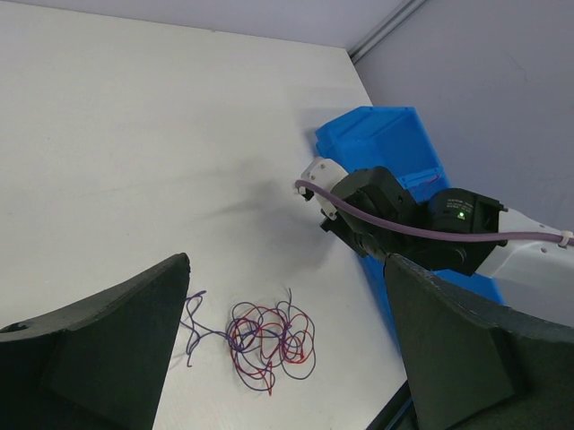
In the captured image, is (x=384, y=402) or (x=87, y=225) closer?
(x=87, y=225)

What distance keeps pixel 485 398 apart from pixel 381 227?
316mm

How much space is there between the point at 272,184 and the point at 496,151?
1.703ft

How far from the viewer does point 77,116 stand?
0.419 metres

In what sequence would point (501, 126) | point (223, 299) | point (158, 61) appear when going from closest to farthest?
point (223, 299) < point (158, 61) < point (501, 126)

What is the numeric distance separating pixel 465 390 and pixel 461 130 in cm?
83.1

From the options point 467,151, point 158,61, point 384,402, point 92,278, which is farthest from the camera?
point 467,151

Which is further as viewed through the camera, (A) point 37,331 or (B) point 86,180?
(B) point 86,180

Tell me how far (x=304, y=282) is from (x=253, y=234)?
0.111m

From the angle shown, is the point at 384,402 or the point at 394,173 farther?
the point at 394,173

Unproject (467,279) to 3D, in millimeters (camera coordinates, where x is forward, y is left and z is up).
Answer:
(725, -370, -122)

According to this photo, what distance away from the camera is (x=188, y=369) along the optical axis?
0.400 meters

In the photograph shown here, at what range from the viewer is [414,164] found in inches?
29.92

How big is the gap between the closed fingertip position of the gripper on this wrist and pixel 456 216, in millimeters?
260

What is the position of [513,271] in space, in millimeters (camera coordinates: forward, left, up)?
(350, -225, -52)

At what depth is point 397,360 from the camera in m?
0.616

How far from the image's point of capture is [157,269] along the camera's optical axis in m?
0.122

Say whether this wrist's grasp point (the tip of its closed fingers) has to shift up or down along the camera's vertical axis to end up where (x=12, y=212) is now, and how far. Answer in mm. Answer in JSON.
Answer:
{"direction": "up", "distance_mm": 25}

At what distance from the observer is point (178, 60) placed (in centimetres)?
54.2

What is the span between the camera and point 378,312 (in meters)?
0.626

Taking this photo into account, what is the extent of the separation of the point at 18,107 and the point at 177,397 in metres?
0.363

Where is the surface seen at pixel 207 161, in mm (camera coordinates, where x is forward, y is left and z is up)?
(511, 119, 85)

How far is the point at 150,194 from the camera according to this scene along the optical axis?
44.2cm

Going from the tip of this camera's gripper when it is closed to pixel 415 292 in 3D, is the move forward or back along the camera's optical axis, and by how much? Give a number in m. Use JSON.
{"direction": "back", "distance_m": 0.038}

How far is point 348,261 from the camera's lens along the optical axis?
62.3 cm

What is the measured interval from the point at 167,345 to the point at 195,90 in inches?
19.62

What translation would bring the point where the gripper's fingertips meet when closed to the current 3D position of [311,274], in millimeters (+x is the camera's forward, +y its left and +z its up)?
(411, -37, -69)
